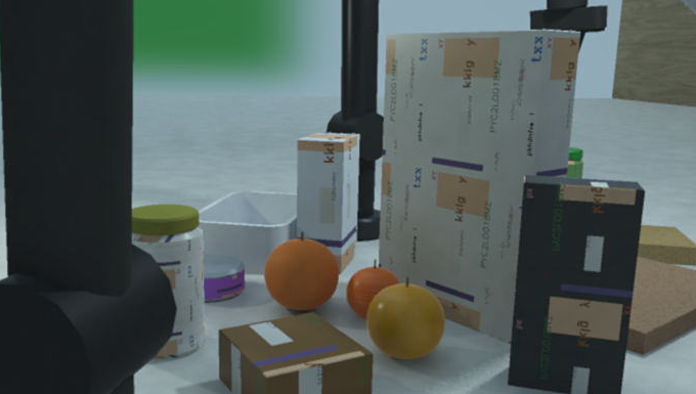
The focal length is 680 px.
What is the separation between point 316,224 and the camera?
87.2 centimetres

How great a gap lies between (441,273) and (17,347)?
501mm

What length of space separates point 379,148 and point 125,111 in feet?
2.41

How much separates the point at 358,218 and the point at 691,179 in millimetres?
1047

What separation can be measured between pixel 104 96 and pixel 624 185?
41.3 cm

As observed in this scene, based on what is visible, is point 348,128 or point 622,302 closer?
point 622,302

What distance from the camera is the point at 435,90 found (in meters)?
0.71

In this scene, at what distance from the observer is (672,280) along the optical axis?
0.82 m

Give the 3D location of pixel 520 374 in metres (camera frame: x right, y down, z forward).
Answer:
(0.147, 0.151, 0.584)

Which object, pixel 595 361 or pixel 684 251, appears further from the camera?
pixel 684 251

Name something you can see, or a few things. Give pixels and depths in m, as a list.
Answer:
- box (294, 369): 0.502 m

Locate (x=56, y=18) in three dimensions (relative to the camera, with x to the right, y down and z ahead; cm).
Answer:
(-12.3, -7.5, 28.2)

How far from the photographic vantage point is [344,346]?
1.793 feet

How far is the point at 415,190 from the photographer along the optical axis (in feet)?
2.46

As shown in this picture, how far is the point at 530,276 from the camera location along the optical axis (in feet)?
1.86

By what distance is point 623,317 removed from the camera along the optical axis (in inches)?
21.82

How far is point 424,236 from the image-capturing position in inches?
29.40

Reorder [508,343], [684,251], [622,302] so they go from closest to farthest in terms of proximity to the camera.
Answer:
[622,302] < [508,343] < [684,251]
